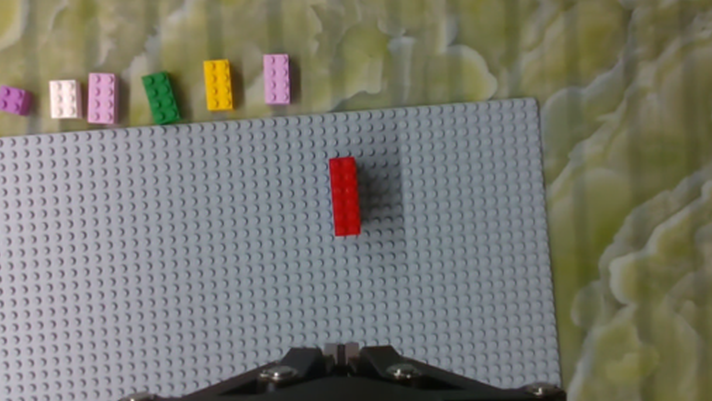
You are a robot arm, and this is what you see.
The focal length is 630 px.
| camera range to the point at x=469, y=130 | 42.4 centimeters |
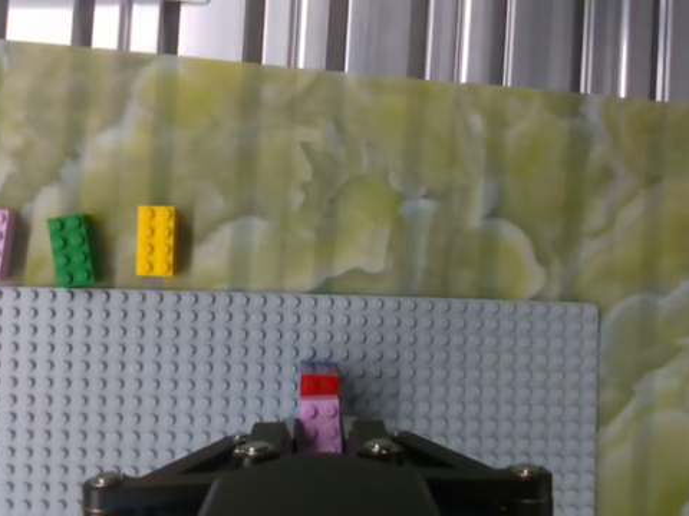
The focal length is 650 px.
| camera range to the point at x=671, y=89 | 32.6 centimeters |
